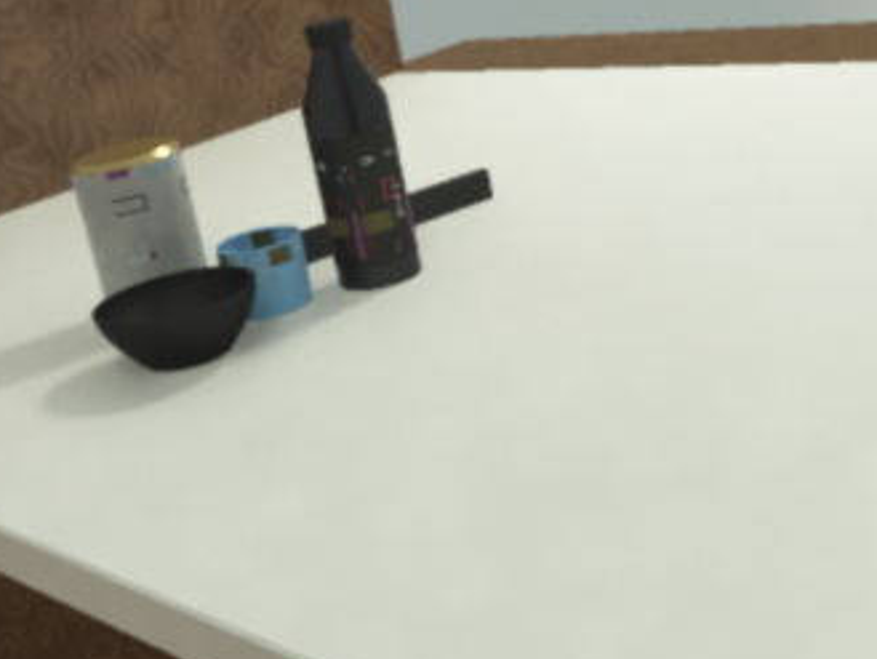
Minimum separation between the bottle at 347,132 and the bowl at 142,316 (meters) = 0.069
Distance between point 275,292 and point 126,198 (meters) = 0.115
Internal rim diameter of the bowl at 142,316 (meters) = 0.094
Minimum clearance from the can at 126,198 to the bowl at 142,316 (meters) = 0.030
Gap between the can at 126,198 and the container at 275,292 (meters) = 0.026
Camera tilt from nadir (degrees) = 72
